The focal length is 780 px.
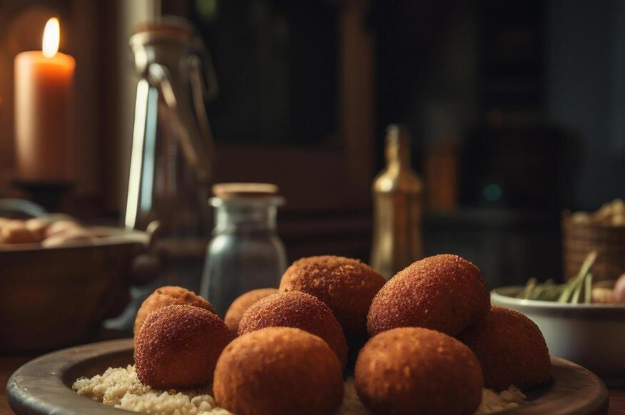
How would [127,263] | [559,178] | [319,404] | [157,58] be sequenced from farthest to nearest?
[559,178] > [157,58] > [127,263] > [319,404]

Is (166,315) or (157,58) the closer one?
(166,315)

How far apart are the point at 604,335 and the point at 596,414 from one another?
0.22m

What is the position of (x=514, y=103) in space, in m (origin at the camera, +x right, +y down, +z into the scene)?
(0.94, -0.48, 3.76)

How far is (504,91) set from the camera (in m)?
3.73

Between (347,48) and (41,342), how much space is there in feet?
6.27

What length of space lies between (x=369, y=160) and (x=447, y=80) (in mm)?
1117

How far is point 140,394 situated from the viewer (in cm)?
44

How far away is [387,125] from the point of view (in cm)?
383

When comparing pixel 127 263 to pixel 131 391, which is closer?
pixel 131 391

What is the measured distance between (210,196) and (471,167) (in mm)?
2310

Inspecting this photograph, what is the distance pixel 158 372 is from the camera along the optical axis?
45 cm

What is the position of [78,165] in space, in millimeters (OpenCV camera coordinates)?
(-536, -97, 1746)

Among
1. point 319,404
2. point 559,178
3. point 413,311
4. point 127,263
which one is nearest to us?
point 319,404

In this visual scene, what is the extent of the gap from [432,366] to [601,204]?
333 cm

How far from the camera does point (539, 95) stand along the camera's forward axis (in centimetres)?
370

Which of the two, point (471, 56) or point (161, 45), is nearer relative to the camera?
point (161, 45)

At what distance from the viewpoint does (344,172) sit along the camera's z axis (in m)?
2.50

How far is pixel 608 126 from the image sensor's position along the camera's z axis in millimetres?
3466

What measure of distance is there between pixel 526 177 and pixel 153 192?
2.37 metres

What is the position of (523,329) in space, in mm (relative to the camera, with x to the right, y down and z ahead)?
(128, 74, 491)

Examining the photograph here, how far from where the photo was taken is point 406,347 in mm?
405

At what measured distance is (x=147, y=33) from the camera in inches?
40.0
